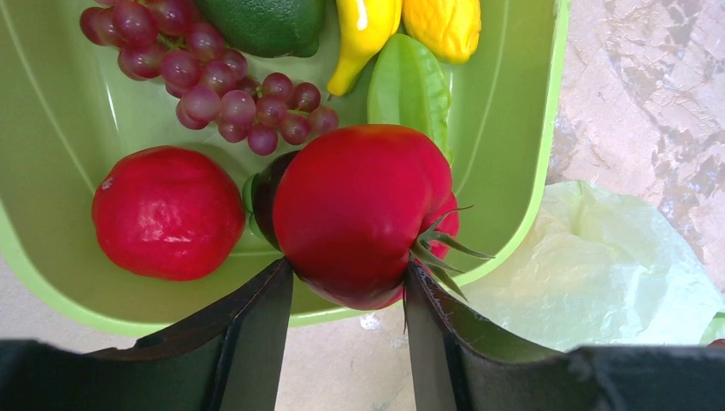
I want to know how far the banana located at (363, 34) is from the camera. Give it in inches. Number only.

7.7

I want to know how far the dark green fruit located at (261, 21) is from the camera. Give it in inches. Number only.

7.0

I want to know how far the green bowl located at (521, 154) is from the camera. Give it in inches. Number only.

8.8

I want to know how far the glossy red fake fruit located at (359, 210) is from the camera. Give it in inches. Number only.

4.8

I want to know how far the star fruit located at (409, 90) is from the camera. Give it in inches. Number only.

8.5

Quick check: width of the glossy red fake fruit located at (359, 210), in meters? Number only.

0.073

